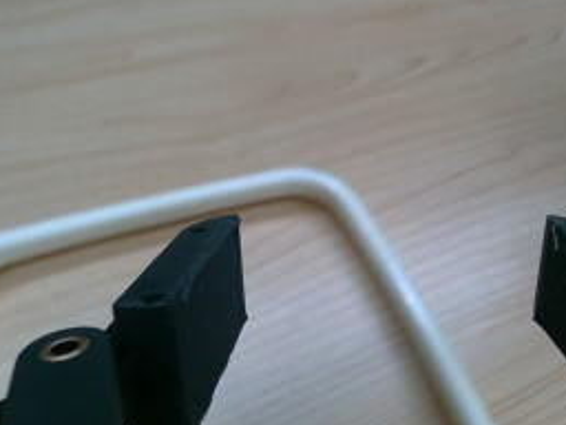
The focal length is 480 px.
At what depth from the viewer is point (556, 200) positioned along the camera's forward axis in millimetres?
219

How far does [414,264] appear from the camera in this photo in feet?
0.642

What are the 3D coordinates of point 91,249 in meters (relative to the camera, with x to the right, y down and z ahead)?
(-0.075, 0.015, 0.202)

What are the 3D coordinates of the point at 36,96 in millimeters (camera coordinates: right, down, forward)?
(-126, -60, 266)

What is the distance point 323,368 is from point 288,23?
237 mm

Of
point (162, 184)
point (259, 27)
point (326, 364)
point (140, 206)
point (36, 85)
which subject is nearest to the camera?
point (326, 364)

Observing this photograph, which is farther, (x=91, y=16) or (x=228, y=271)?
(x=91, y=16)

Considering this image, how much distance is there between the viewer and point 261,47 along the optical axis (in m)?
0.302

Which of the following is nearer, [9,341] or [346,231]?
[9,341]

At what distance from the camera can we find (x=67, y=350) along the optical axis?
72mm

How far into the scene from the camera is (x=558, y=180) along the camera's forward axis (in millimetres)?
228

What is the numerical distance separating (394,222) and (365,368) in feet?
0.230

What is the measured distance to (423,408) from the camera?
6.19 inches

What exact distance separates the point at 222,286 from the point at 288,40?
24.8cm

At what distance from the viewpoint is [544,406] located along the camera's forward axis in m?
0.156

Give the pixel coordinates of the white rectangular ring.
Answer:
[361,231]

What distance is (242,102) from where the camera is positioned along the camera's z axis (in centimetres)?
26.5

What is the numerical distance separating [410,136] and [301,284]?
0.356 ft
